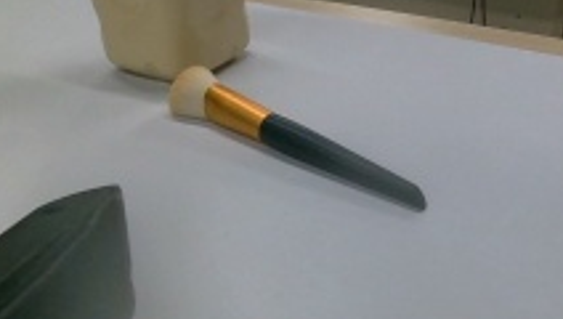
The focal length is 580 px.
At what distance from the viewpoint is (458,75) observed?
38.0cm

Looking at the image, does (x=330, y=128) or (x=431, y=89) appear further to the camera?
(x=431, y=89)

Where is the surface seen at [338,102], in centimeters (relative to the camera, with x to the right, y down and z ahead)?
(3.6, -3.5, 35.7)

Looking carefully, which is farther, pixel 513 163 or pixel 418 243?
pixel 513 163

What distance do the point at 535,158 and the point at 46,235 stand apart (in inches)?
10.52

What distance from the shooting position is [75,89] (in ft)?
1.303

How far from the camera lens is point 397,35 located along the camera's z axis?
45.1cm

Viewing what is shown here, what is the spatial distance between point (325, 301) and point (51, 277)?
0.156 m

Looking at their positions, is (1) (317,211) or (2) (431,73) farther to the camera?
(2) (431,73)

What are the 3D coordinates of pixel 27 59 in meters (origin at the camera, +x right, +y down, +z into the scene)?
(-0.183, -0.073, 0.449)

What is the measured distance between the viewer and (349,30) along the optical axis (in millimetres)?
468

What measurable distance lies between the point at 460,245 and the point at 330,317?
6.6 cm

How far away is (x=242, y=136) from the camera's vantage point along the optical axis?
32.7 cm

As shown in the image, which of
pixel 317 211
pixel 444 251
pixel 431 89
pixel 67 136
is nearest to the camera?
pixel 444 251

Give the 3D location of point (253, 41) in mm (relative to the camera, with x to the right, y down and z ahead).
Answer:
(-20, -91, 454)

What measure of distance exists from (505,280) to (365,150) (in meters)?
0.113

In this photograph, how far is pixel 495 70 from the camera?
0.385 metres

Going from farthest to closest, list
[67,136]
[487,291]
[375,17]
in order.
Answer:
[375,17], [67,136], [487,291]

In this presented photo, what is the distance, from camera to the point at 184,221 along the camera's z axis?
26.4cm

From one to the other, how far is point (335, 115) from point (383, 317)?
15.9 cm

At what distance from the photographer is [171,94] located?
0.348 metres

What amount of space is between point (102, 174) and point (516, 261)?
0.204 meters

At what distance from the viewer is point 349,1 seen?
5.537 feet
